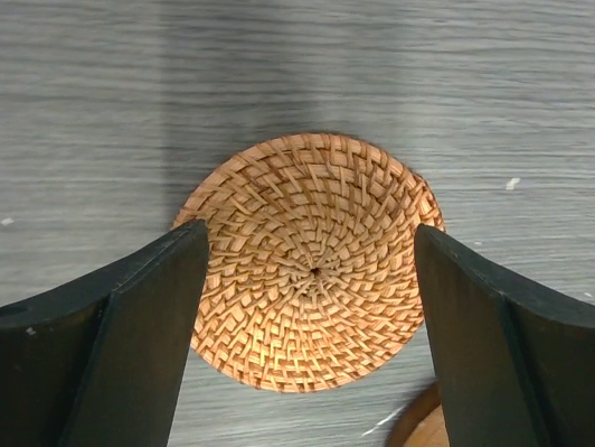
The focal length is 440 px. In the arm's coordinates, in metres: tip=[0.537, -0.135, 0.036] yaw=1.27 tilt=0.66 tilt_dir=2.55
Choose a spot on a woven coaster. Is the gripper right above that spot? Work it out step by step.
Woven coaster: at (313, 216)
Spot straight below the gripper: (307, 226)
Offset right in the image: about 0.002 m
Offset up in the image: about 0.003 m
Image right, in the arm's axes = (cos(yaw), sin(yaw)) = (cos(1.27), sin(1.27)) = (0.296, 0.955)
Image up, in the arm's axes = (-sin(yaw), cos(yaw)) = (-0.955, 0.296)
Move = offset right * image right + offset up * image up = 0.002 * (0.296, 0.955) + 0.003 * (-0.955, 0.296) = (-0.002, 0.003) m
Target = tip + move = (0.537, -0.135) + (-0.002, 0.003) = (0.535, -0.132) m
Length of the move = sqrt((-0.002)^2 + 0.003^2) = 0.004 m
Lined up (within 0.02 m)? 0.004 < 0.02, so yes
